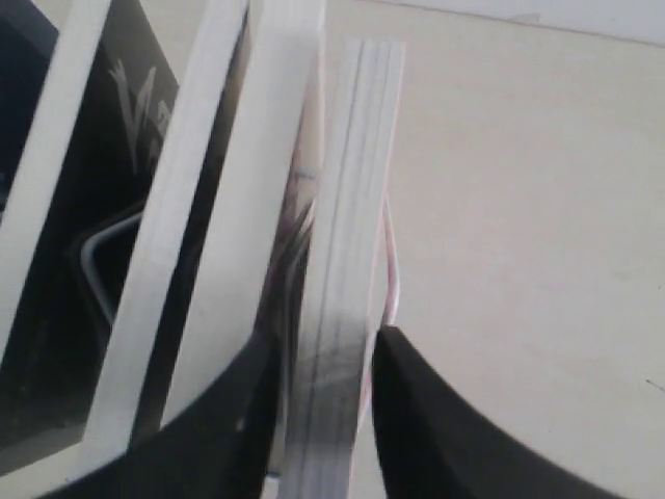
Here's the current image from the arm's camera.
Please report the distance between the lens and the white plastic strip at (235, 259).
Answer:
13.0 cm.
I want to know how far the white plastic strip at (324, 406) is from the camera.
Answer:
10.3 cm.
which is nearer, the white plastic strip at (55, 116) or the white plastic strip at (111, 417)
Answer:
The white plastic strip at (111, 417).
